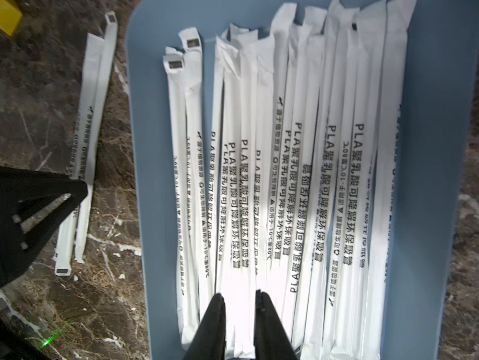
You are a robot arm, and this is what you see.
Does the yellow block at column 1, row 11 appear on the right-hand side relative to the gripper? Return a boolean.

False

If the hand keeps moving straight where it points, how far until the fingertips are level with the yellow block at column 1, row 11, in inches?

About 7.4 in

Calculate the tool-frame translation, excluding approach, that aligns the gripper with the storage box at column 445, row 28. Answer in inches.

4.2 in right / 4.3 in up

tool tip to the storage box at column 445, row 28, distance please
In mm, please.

About 165 mm

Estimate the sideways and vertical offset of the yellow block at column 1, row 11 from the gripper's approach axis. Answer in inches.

9.3 in left / 5.6 in up

